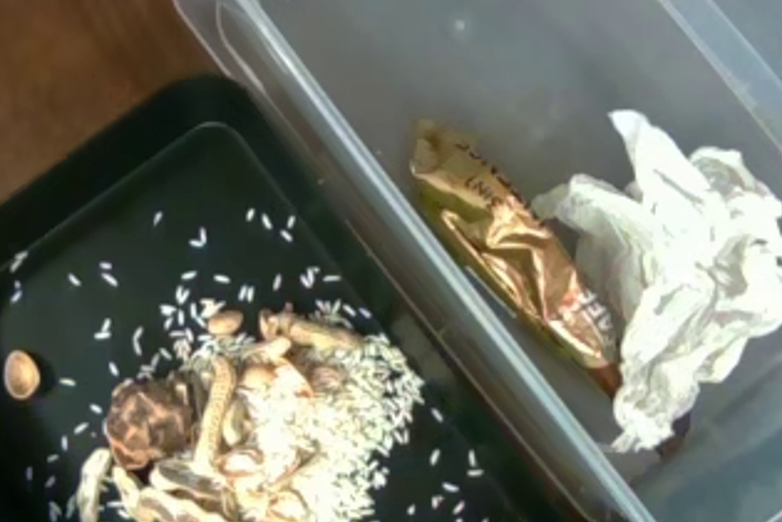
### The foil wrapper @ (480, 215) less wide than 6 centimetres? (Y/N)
Y.

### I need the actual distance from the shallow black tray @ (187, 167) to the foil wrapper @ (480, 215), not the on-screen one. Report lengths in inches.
That's roughly 5.1 inches.

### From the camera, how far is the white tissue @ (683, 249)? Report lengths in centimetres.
I'd say 31.3 centimetres.

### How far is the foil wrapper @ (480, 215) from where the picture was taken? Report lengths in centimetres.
I'd say 33.3 centimetres.

